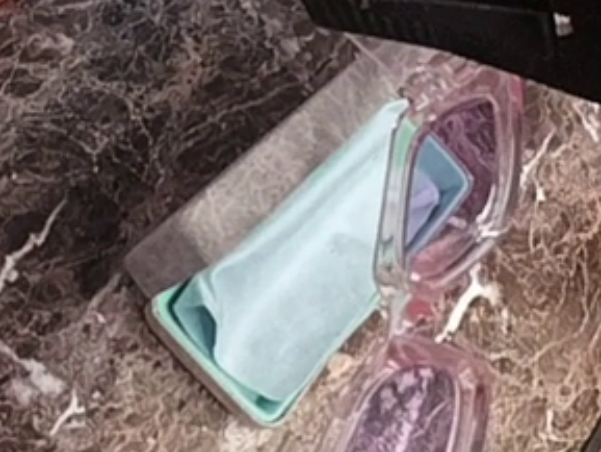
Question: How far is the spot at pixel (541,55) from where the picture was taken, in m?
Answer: 0.157 m

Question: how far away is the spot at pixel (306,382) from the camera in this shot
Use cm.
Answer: 26.1 cm

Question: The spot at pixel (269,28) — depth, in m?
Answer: 0.338 m

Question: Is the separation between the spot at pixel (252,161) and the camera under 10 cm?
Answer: no

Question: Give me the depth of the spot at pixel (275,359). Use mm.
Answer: 268 mm

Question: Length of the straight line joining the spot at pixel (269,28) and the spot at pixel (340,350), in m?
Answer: 0.158 m

